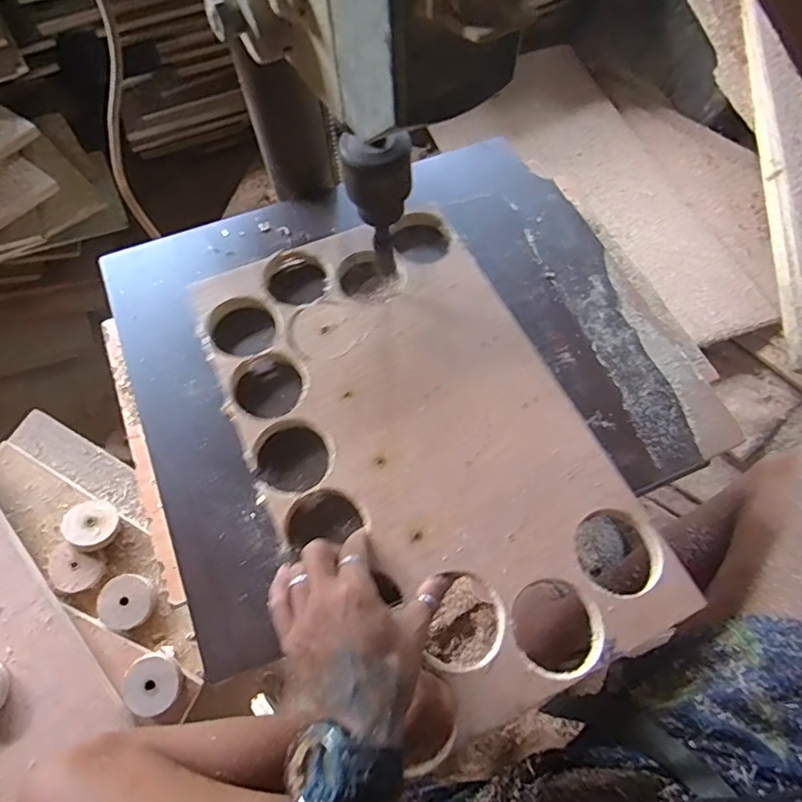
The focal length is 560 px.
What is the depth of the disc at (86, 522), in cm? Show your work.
Opposite edges: (59, 525), (120, 525)
True size ~ 7.5 cm
Size in pixels = 120 - 59 = 61 px
Distance = focal length * true size / size in pixels = 560 * 7.5 / 61 = 68.9 cm
